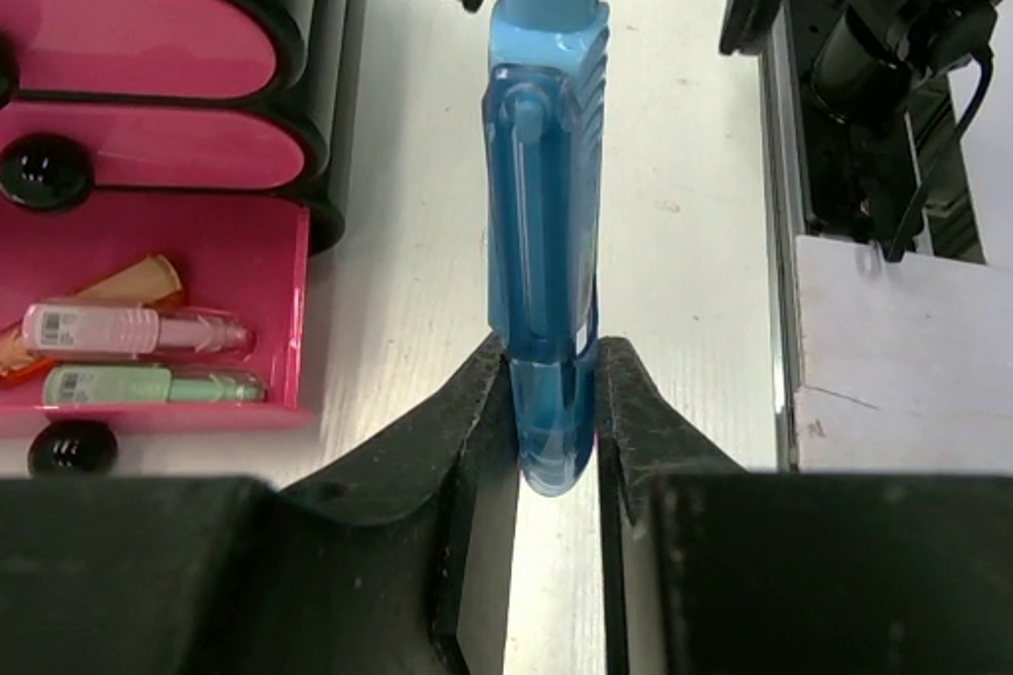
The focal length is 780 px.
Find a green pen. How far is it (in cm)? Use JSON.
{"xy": [141, 385], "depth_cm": 32.0}
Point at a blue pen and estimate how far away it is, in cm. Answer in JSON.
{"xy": [545, 180], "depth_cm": 9.0}
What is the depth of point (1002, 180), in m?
0.49
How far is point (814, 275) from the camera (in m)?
0.43
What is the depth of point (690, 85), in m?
0.48
